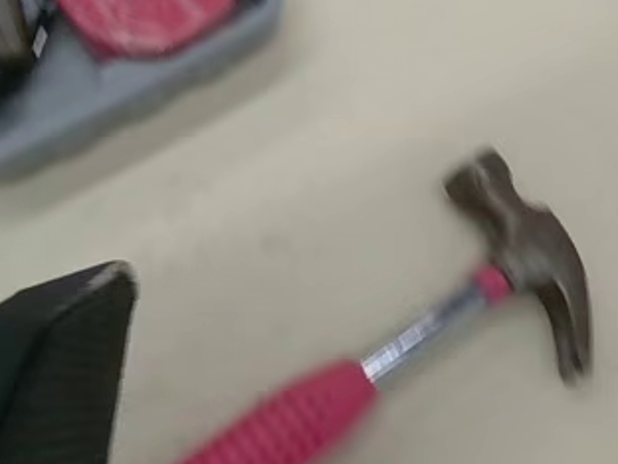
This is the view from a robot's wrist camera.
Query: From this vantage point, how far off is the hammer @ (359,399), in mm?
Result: 212 millimetres or so.
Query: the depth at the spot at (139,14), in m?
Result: The camera is 0.237 metres from the spot at (139,14).
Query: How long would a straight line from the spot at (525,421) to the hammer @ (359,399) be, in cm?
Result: It's about 5.0 centimetres.
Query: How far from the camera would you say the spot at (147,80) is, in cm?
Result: Close to 23.8 centimetres.
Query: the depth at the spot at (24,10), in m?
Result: Roughly 0.253 metres from the viewpoint.
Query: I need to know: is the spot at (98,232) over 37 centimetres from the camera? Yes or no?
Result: No
